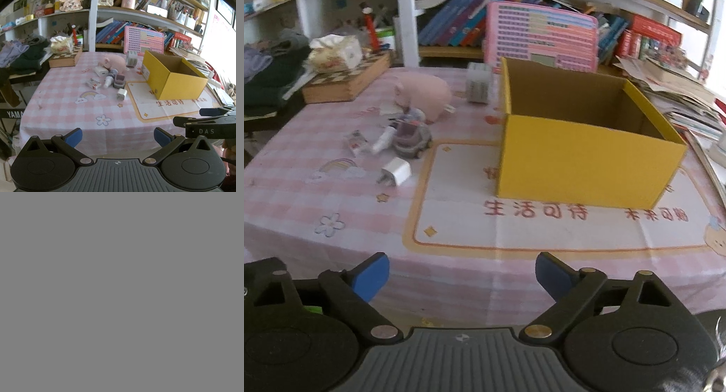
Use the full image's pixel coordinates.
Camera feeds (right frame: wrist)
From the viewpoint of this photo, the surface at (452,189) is 34 cm away.
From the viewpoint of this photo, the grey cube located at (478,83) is 46 cm away.
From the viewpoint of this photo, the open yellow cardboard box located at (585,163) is 29 cm away.
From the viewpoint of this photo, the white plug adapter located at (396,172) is 32 cm away.
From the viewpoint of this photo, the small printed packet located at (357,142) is 38 cm away.
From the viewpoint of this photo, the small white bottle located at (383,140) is 37 cm away.
